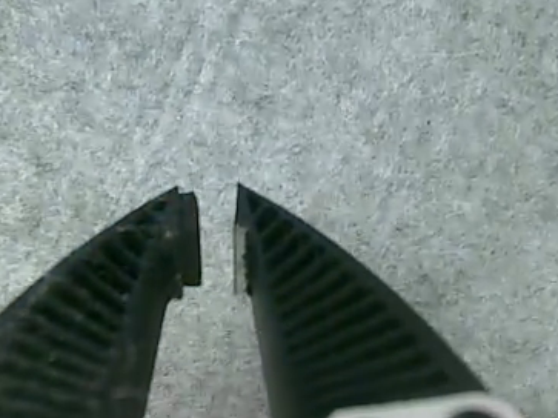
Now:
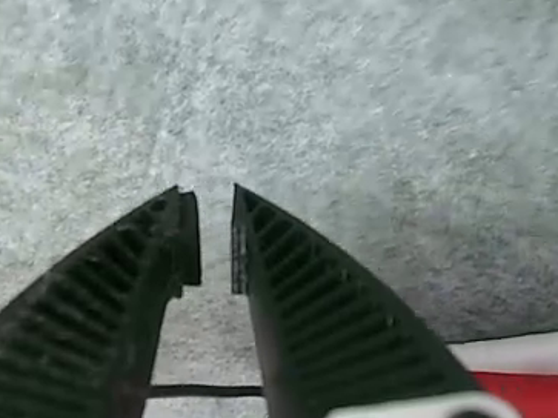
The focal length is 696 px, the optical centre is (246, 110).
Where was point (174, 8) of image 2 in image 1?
[120, 171]
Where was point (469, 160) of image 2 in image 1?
hidden
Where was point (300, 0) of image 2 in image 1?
[217, 169]
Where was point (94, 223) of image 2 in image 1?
hidden
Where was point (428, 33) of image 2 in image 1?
[307, 196]
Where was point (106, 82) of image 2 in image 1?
[56, 228]
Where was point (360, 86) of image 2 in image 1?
hidden
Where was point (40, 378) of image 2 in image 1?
on the gripper
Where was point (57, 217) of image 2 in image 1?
out of view
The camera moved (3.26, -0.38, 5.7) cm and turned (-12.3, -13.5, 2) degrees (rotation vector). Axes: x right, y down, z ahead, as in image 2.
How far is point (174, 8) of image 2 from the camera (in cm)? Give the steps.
Same point in image 1: (120, 171)
Lens distortion: small
Corrected for the turn = (120, 171) rotated by (12.3, 13.5, -2) degrees = (285, 22)
Parallax in x = 285 - 174 = 111 px
Pixels from centre = 285 - 246 = 39 px
Depth = (focal length * move right - pixels from centre * move ahead) / parallax = (696 * 3.26 - 39 * 5.7) / 111 = (2268.96 - 222.3) / 111 = 2046.66 / 111 = 18.4 cm
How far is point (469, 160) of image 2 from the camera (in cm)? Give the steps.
Same point in image 1: hidden, so can't triangulate
Estimated depth ~ 19.9 cm
